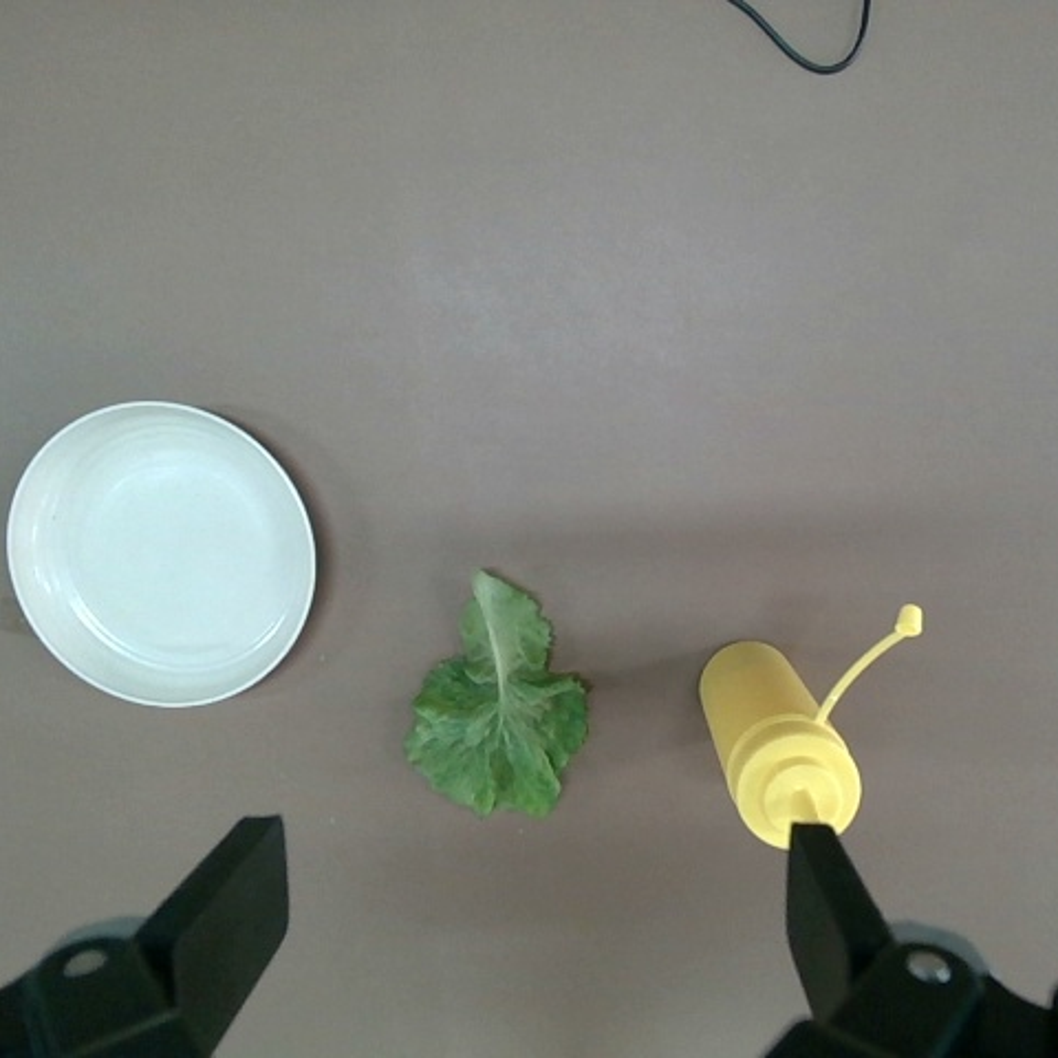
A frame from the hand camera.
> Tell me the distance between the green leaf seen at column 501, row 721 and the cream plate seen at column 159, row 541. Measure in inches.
About 10.0 inches
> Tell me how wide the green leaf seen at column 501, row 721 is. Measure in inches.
About 4.4 inches
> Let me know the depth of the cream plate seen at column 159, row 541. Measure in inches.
About 22.0 inches
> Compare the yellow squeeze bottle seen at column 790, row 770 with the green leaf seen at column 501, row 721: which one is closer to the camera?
The yellow squeeze bottle
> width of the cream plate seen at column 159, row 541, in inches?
About 7.7 inches
